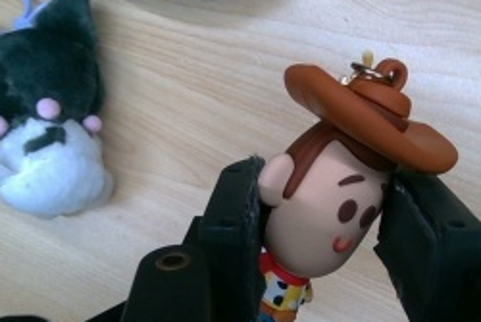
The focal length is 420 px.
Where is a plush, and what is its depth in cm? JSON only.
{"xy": [22, 74], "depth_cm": 20.6}
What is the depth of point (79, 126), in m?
0.224
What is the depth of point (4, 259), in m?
0.254
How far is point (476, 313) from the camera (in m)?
0.072
